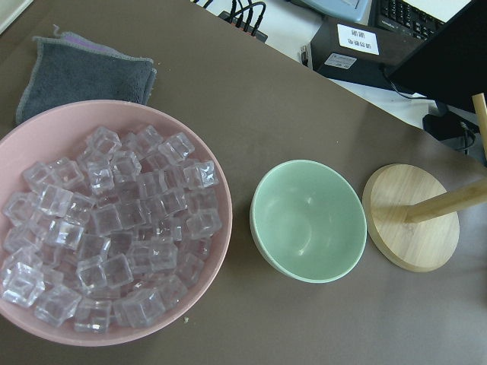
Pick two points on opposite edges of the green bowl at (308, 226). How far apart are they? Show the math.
Physical size ≈ 13.2 cm
Edge pixels: (308, 160), (308, 281)
Size in pixels = 281 - 160 = 121 px
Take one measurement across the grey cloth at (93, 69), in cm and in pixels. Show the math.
Physical size ≈ 13.6 cm
Edge pixels: (29, 79), (152, 61)
Size in pixels = √((152 - 29)² + (79 - 61)²) = 124 px
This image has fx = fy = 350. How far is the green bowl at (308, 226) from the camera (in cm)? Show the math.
Depth = focal length × physical size / size in pixels = 350 × 13.2 / 121 = 38.2 cm
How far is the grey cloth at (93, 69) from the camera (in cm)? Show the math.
Depth = focal length × physical size / size in pixels = 350 × 13.6 / 124 = 38.4 cm
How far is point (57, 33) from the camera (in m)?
0.42
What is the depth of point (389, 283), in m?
0.44
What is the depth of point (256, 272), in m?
0.40
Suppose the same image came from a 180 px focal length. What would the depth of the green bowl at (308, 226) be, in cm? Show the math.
Depth = focal length × physical size / size in pixels = 180 × 13.2 / 121 = 19.6 cm
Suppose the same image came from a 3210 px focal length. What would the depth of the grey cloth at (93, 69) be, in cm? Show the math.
Depth = focal length × physical size / size in pixels = 3210 × 13.6 / 124 = 352.1 cm
